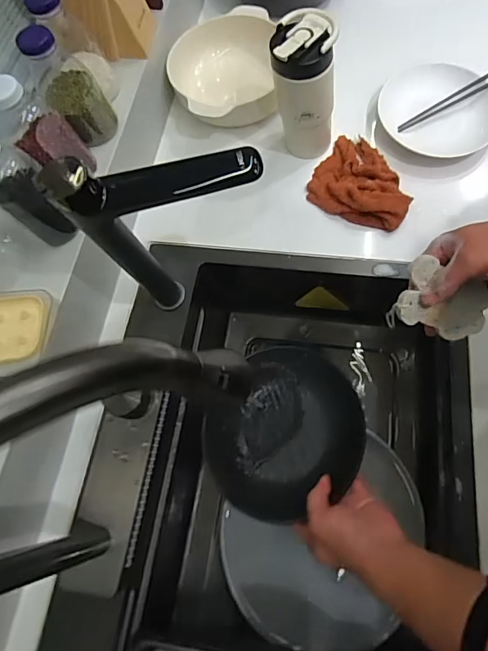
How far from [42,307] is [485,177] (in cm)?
64.1

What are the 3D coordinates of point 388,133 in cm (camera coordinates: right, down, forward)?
(23.3, -30.9, 67.2)

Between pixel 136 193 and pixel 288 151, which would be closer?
pixel 136 193

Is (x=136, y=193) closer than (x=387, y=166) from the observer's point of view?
Yes

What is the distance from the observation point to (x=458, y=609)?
0.43m

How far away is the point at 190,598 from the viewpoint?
2.638ft

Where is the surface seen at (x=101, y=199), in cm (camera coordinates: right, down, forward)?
(-12.7, -11.9, 42.2)

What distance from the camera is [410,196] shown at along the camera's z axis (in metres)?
0.66

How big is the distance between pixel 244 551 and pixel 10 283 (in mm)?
506

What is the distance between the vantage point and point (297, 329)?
86.5 cm

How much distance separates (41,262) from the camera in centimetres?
60.5

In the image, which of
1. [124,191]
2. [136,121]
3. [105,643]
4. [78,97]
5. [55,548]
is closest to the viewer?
[124,191]

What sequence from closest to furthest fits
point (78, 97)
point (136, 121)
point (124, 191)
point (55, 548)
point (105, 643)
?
point (124, 191), point (55, 548), point (78, 97), point (105, 643), point (136, 121)

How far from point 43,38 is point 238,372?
0.46m

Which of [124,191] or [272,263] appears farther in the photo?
[272,263]

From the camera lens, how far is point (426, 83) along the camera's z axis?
67.0cm

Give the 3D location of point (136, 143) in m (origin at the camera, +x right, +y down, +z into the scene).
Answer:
(-0.219, -0.378, 0.914)

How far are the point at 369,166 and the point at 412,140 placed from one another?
112mm

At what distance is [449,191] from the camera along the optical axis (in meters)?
0.66

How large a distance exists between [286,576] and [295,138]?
64.7 cm

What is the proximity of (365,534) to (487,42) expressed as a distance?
1.09 meters

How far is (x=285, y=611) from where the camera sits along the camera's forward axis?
725 millimetres

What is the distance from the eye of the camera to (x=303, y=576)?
2.499ft
